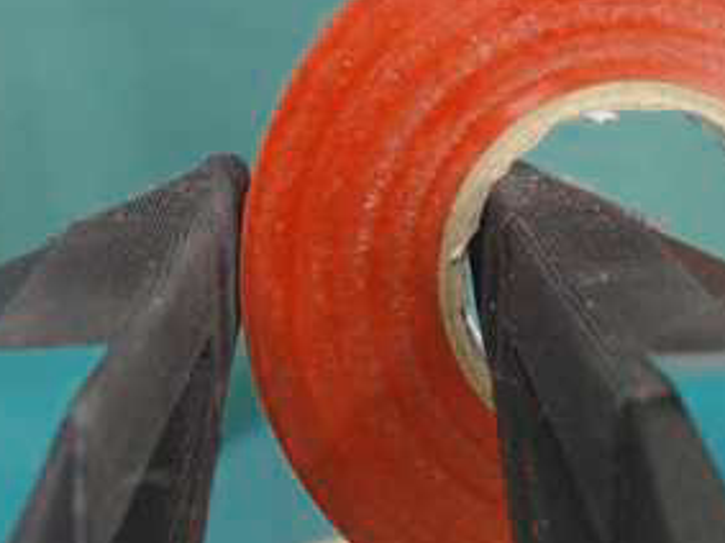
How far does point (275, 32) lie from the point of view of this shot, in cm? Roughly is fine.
24 cm
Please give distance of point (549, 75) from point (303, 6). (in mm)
109 mm
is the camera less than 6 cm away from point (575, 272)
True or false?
false
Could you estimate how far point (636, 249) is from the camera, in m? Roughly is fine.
0.12 m
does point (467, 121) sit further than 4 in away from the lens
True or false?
true
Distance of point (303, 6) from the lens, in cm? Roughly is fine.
24 cm
